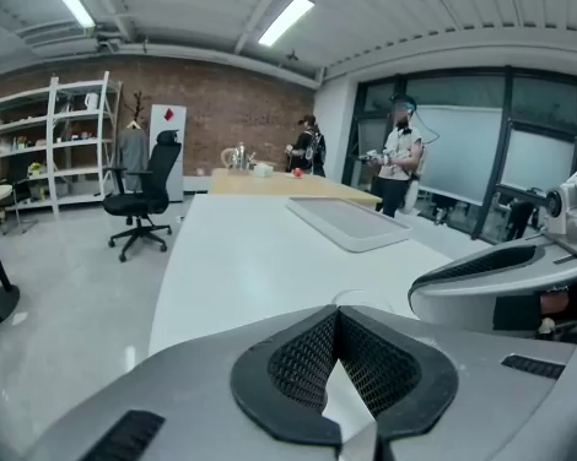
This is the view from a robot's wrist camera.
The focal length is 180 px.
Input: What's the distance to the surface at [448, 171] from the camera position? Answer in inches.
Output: I'd say 69.6 inches.
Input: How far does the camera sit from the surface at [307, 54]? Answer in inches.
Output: 100.6 inches or so.
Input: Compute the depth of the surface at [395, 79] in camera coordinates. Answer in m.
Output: About 2.101 meters from the camera.
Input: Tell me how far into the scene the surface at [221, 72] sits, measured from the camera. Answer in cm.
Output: Maybe 279.4 centimeters.
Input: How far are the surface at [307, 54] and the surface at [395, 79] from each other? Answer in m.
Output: It comes to 1.668 meters.
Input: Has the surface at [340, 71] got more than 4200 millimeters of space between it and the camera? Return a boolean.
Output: False
